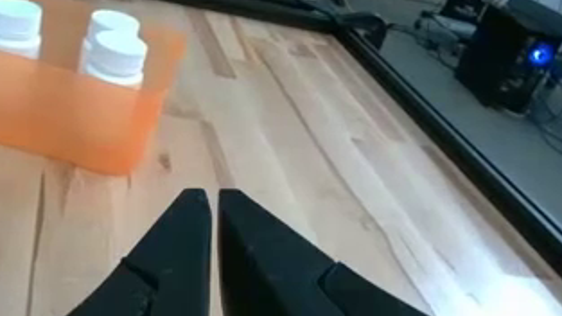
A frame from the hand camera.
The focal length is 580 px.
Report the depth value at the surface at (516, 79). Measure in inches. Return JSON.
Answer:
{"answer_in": 133.0}
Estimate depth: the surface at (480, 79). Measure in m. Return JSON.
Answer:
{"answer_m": 3.505}
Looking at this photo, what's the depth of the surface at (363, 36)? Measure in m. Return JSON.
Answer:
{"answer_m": 0.780}
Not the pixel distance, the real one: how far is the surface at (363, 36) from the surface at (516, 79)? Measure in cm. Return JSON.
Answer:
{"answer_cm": 284.4}
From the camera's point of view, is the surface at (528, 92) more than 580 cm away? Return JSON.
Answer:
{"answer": false}
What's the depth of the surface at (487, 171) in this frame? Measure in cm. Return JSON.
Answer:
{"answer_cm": 53.4}
